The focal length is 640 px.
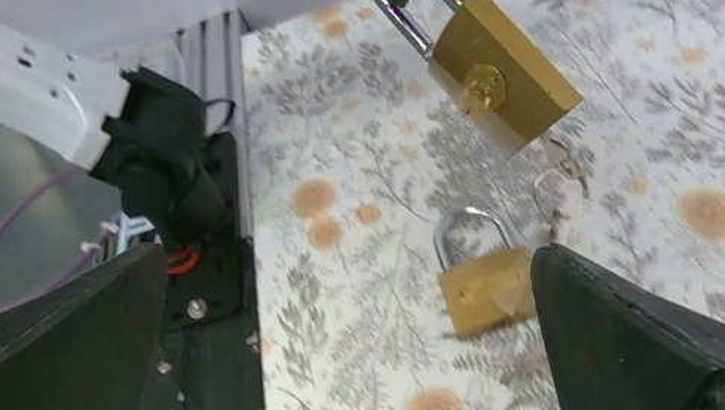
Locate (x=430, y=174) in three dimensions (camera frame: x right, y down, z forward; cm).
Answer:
(5.6, -2.6, 53.5)

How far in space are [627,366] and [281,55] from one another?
2.035 feet

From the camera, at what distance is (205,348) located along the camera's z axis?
493 millimetres

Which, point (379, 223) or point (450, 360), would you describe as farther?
point (379, 223)

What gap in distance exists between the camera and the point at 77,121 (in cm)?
42.3

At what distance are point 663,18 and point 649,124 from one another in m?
0.12

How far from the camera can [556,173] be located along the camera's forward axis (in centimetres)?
50.0

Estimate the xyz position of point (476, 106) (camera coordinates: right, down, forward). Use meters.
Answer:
(0.042, -0.037, 0.239)

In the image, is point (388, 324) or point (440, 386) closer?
point (440, 386)

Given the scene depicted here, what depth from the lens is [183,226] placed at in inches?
20.35

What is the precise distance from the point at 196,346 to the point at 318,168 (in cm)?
18.2

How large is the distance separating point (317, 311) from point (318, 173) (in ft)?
0.44

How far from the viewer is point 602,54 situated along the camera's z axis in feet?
1.83

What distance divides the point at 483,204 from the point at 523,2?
242mm

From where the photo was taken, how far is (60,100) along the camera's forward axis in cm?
41.9

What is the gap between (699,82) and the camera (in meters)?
0.52

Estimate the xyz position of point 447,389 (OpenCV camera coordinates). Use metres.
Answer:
(0.056, 0.121, 0.428)

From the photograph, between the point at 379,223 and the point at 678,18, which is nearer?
the point at 379,223

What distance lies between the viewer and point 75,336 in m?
0.10

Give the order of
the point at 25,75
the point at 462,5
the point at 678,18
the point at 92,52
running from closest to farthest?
the point at 462,5 → the point at 25,75 → the point at 678,18 → the point at 92,52

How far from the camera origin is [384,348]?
0.46 m

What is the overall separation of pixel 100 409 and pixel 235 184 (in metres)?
0.48

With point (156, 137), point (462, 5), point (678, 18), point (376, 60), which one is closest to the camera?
point (462, 5)
